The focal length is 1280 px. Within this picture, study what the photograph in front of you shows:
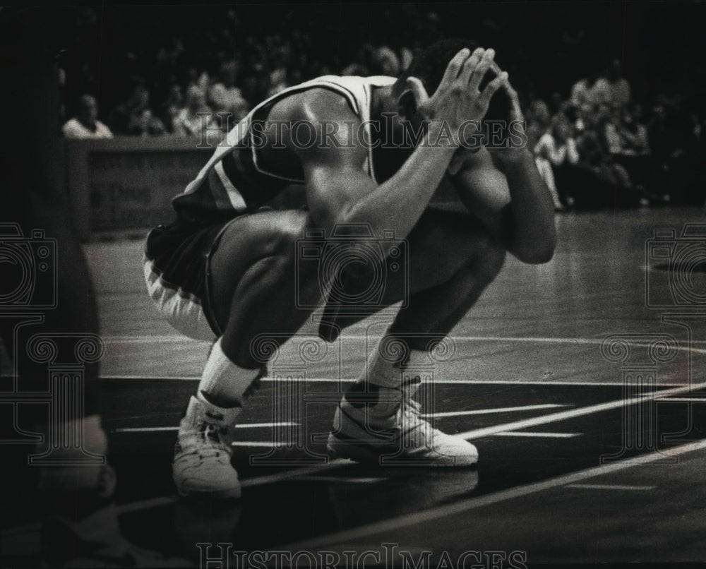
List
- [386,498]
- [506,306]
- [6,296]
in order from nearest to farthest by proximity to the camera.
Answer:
[6,296]
[386,498]
[506,306]

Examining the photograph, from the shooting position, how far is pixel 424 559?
2.37m

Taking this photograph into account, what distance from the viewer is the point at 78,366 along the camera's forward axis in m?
2.38

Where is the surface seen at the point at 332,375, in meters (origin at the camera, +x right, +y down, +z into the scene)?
(-0.07, 0.32, 4.51)

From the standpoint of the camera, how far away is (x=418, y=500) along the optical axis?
9.35 feet

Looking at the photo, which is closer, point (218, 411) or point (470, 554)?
point (470, 554)

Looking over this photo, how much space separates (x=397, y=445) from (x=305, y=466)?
255mm

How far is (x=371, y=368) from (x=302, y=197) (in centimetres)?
125

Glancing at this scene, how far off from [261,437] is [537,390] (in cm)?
115

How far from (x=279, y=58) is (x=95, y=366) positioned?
4416mm

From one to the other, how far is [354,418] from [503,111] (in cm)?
94

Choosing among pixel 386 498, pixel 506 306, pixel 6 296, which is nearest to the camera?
pixel 6 296

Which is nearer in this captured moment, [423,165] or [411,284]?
[423,165]

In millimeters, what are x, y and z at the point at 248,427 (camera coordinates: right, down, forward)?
(-290, 396, 3555)

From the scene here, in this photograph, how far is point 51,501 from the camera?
2393mm

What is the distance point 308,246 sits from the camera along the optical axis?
2.88 metres

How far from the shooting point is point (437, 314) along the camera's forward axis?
10.6 feet

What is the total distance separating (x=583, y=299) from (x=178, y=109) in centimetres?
372

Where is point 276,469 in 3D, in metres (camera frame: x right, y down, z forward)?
(-0.19, 0.45, 3.15)

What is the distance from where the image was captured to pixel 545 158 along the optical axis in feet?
37.2

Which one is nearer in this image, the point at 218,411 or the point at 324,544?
the point at 324,544

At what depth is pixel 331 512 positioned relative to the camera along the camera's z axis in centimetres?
271

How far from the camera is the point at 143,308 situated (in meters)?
6.23
